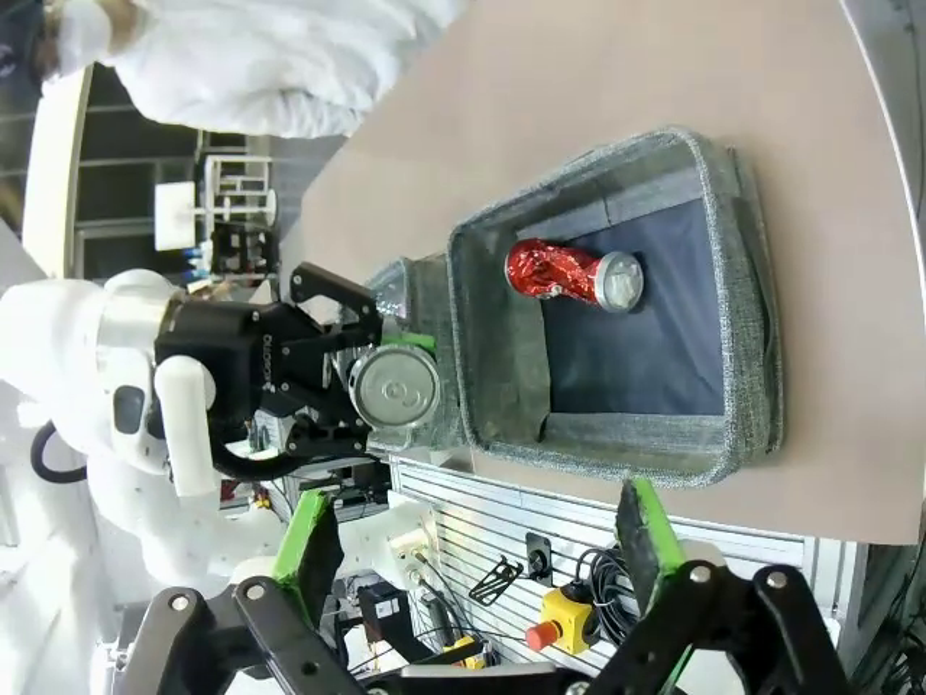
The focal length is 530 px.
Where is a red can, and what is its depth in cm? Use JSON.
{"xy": [572, 274], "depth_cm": 41.7}
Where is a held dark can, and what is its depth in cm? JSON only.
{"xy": [394, 393], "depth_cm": 33.7}
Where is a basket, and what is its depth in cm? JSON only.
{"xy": [741, 290], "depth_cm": 28.3}
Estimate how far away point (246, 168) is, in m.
5.15
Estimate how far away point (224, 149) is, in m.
5.05
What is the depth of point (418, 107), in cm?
70.3
